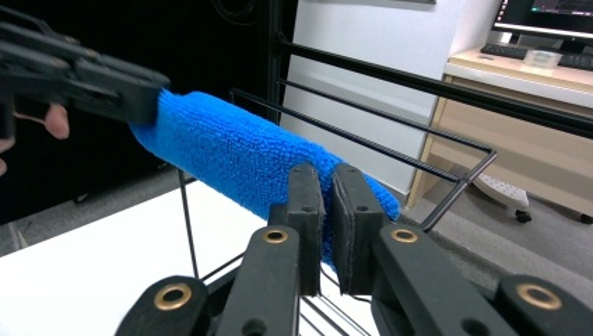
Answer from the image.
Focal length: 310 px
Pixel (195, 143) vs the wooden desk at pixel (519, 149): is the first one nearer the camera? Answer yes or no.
yes

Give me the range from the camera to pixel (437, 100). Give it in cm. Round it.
127

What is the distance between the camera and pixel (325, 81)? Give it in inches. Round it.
64

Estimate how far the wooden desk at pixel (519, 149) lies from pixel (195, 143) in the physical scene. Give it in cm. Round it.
133

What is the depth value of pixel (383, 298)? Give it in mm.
70

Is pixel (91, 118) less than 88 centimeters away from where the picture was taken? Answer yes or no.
no

